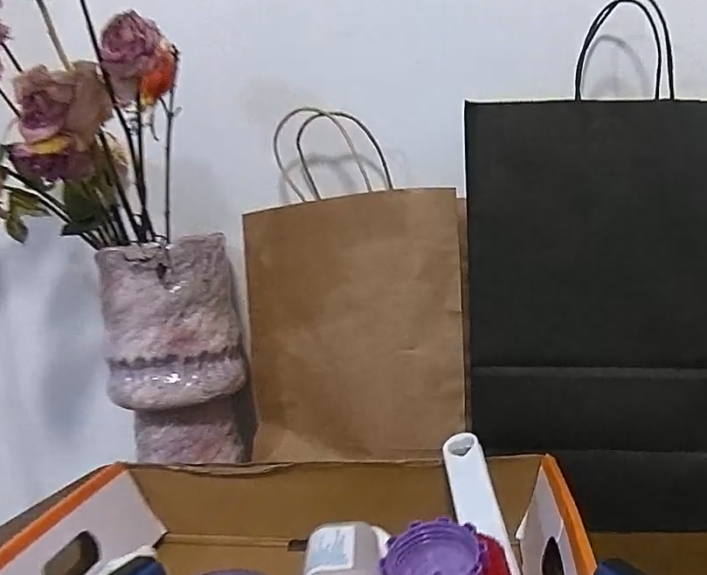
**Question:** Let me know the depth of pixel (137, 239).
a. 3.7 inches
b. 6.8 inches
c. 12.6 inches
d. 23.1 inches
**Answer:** d.

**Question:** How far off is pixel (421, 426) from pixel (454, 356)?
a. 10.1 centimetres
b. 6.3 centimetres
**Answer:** b.

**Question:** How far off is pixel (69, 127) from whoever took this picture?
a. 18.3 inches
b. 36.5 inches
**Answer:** a.

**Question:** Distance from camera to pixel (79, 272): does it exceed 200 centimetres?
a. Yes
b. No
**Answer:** b.

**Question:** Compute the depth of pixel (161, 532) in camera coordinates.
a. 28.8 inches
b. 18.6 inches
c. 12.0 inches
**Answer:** b.

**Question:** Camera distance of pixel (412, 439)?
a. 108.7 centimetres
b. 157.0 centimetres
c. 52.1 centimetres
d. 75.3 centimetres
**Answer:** c.

